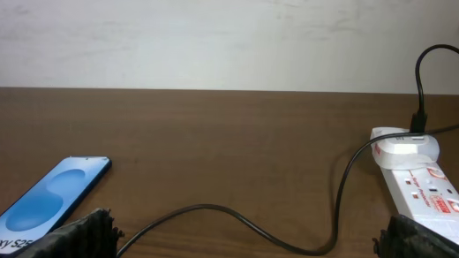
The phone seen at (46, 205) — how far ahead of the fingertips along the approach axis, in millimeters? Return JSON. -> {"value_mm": 185}
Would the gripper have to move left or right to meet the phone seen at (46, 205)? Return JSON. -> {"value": "left"}
